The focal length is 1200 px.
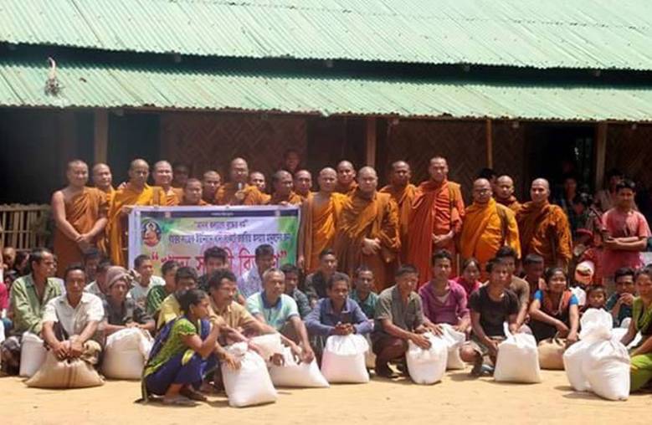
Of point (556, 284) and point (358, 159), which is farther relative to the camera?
point (358, 159)

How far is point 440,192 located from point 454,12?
15.1 feet

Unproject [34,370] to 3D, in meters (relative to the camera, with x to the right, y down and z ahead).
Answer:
(-2.11, 1.14, 8.74)

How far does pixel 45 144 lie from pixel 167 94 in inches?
105

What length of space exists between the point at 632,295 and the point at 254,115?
4786 mm

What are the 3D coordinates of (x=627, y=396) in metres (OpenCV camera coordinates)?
(2.12, 1.29, 8.48)

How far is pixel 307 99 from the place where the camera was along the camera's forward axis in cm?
1230

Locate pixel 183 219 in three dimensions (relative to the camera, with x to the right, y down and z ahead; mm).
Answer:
(-1243, 62, 10523)

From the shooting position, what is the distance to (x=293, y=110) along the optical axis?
38.8 ft

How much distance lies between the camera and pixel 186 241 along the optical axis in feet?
34.8

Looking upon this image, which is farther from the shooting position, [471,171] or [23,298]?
[471,171]

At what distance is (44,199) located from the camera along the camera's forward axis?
13844 millimetres

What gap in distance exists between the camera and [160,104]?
11.4 meters

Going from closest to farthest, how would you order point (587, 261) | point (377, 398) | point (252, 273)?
point (377, 398) → point (252, 273) → point (587, 261)

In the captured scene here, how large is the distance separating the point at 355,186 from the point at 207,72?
2642 mm

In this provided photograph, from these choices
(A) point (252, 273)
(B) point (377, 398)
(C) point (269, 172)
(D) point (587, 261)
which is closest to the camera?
(B) point (377, 398)

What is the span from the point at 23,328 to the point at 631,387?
4.47 m

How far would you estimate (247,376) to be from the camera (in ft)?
26.1

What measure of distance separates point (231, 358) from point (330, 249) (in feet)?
8.91

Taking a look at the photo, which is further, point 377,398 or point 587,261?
point 587,261

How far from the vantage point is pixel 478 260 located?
11.0 m

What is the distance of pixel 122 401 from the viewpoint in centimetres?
795

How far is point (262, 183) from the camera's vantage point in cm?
1112
